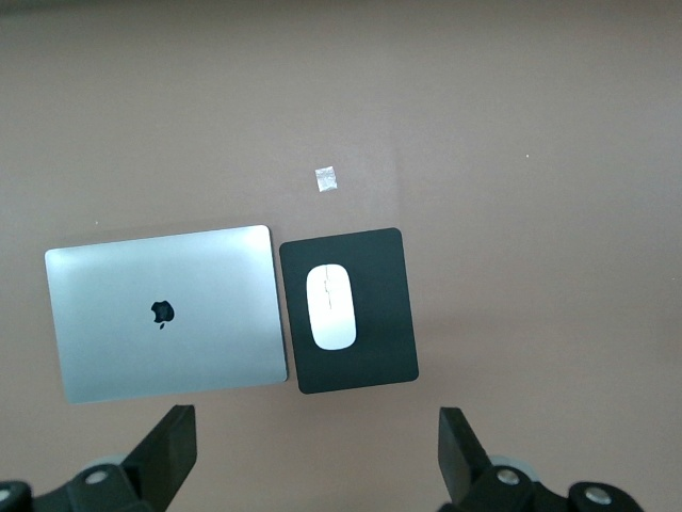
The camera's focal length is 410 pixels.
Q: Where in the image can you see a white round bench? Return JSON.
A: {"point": null}
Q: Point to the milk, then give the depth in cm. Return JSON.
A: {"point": null, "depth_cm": null}
